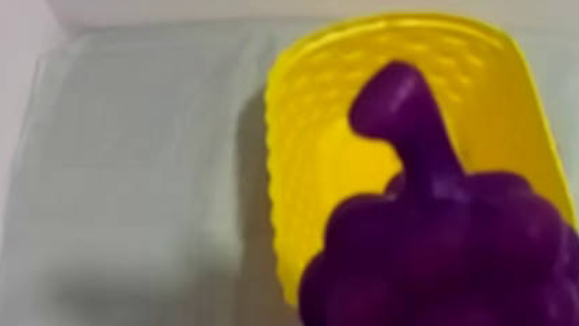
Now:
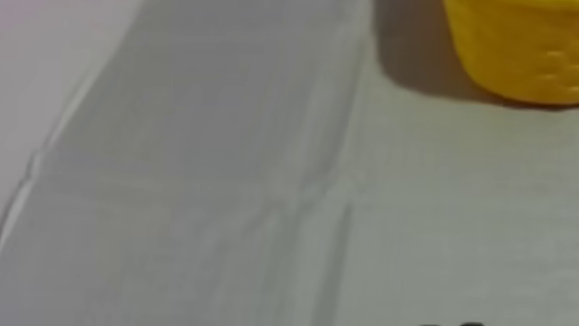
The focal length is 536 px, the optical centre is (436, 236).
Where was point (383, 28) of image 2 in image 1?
[248, 226]
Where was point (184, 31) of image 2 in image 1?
[55, 226]
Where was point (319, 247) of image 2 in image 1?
out of view
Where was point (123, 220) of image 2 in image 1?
out of view
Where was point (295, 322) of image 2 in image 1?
out of view
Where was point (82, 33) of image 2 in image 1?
out of view
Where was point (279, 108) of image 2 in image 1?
out of view
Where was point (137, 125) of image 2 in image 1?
out of view
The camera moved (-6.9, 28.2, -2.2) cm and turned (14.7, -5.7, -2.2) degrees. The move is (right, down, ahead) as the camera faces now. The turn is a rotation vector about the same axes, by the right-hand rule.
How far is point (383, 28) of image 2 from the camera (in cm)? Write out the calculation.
Match in image 1: (248, 226)
Lens distortion: too large to triangulate
Depth ≈ 45.0 cm
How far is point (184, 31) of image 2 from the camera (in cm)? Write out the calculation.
Match in image 1: (55, 226)
Lens distortion: too large to triangulate
Depth ≈ 44.5 cm
